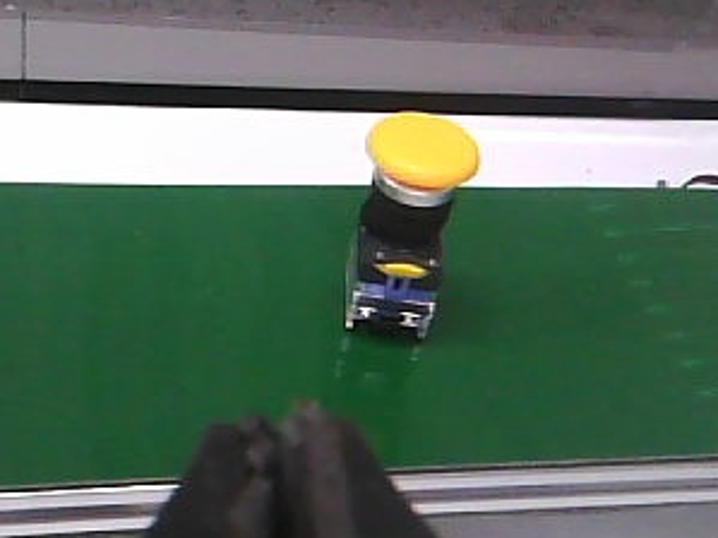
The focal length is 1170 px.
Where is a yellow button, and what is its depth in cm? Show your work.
Pixel: (421, 150)
Edges: (371, 151), (479, 151)
Size in pixels = 479 - 371 = 108 px
Physical size ~ 3.5 cm
Depth = focal length * physical size / size in pixels = 1170 * 3.5 / 108 = 37.9 cm
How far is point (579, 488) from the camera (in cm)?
39.4
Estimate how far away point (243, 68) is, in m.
0.65
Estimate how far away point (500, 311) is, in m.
0.44
